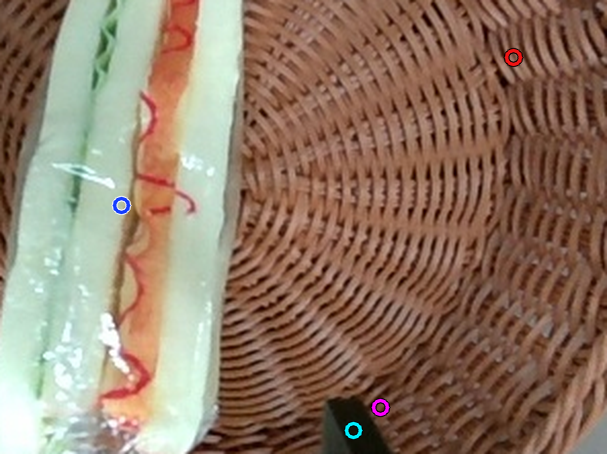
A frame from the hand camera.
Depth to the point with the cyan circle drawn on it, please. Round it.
In this image, the depth of the point with the cyan circle drawn on it is roughly 14 centimeters.
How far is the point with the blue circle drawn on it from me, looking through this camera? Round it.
The camera is separated from the point with the blue circle drawn on it by 19 centimeters.
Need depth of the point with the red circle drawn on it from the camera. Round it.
The point with the red circle drawn on it is at a depth of 26 centimeters.
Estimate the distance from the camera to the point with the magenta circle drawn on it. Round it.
The distance from the camera to the point with the magenta circle drawn on it is 31 centimeters.
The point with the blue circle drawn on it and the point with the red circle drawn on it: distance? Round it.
Taking depth into account, the point with the blue circle drawn on it and the point with the red circle drawn on it are 14 centimeters apart.
